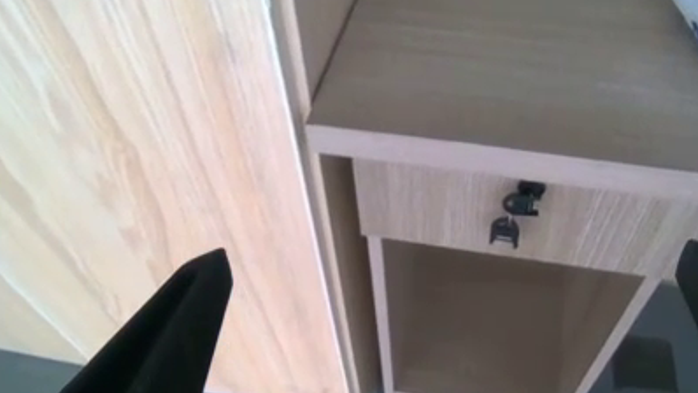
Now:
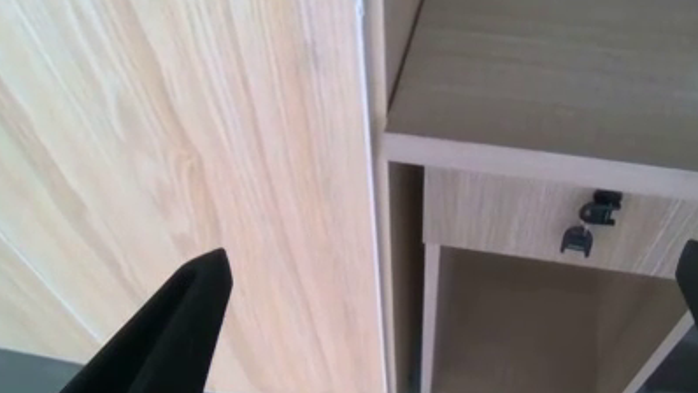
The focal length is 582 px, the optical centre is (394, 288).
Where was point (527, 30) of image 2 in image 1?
[456, 24]
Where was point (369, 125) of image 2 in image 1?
[291, 117]
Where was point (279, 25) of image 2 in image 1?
[192, 17]
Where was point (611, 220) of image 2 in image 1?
[534, 210]
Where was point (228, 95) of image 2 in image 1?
[153, 87]
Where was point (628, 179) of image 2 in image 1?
[550, 170]
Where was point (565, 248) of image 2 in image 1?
[494, 239]
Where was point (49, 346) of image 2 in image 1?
[19, 341]
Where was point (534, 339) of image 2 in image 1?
[498, 335]
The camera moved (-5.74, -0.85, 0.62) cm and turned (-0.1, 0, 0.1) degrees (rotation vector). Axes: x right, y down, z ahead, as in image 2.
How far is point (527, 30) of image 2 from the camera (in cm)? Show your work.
Same point in image 1: (456, 24)
Lens distortion: small
With the camera's turn undone = (456, 24) rotated by (0.1, 0, -0.1) degrees = (456, 23)
Disparity in x = 456 − 527 = -71 px
Pixels from centre = 456 − 394 = 62 px
Depth = (focal length × move right − pixels from centre × move ahead) ÷ disparity = (582 × (-5.74) − 62 × 0.62) ÷ (-71) = (-3340.68 − 38.44) ÷ (-71) = -3379.12 ÷ (-71) = 47.6 cm
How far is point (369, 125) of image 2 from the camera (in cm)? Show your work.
Same point in image 1: (291, 117)
Lens distortion: small
With the camera's turn undone = (291, 117) rotated by (0.1, 0, -0.1) degrees = (291, 116)
Disparity in x = 291 − 369 = -78 px
Pixels from centre = 291 − 394 = -103 px
Depth = (focal length × move right − pixels from centre × move ahead) ÷ disparity = (582 × (-5.74) − (-103) × 0.62) ÷ (-78) = (-3340.68 − (-63.86)) ÷ (-78) = -3276.82 ÷ (-78) = 42.0 cm
